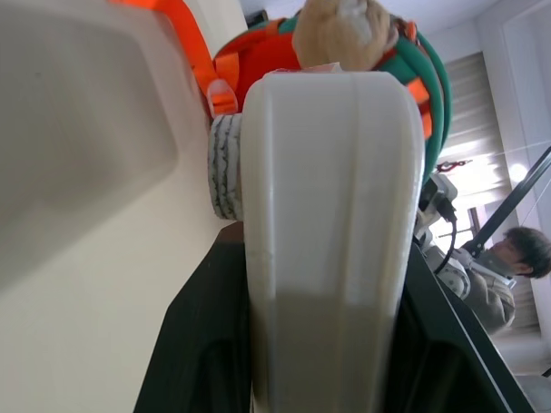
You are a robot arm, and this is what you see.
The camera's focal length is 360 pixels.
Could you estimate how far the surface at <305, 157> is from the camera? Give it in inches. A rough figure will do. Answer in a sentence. In this image, the depth of the surface at <305, 157> is roughly 2 in.
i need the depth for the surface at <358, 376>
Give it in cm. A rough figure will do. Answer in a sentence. The distance from the camera to the surface at <358, 376> is 6 cm.
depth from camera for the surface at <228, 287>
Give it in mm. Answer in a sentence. In camera coordinates, the surface at <228, 287> has a depth of 60 mm.
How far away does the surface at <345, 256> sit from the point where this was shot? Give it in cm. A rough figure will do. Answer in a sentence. The surface at <345, 256> appears at a camera distance of 6 cm.
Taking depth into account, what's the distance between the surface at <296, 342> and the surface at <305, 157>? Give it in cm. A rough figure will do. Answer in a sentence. The direct distance between the surface at <296, 342> and the surface at <305, 157> works out to 3 cm.
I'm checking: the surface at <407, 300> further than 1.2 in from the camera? Yes
